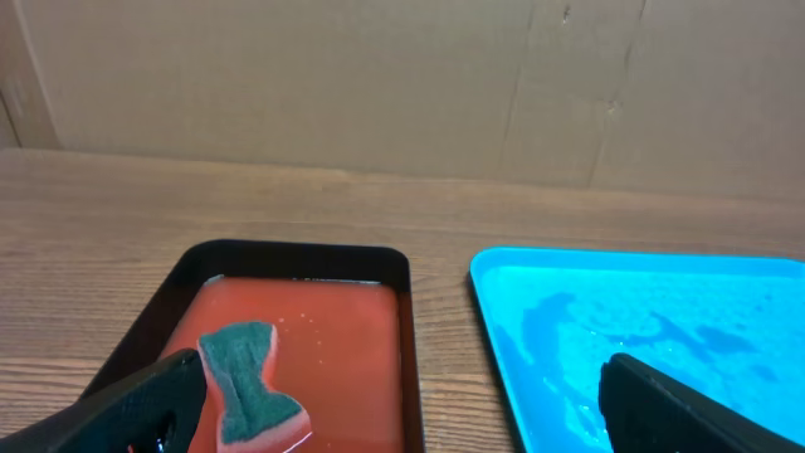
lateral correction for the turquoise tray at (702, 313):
Right.
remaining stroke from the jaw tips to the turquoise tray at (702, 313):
23.8 cm.
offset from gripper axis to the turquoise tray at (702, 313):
Right by 28.3 cm, down by 16.9 cm.
